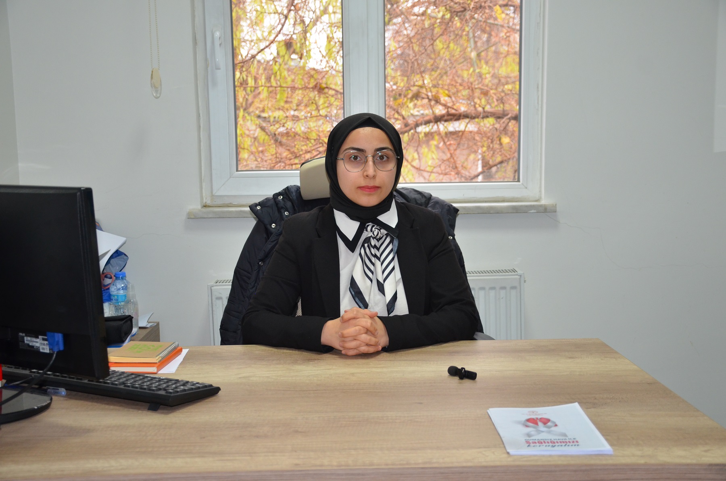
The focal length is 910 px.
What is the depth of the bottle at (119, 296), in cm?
248.0
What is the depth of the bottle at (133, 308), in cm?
243.0
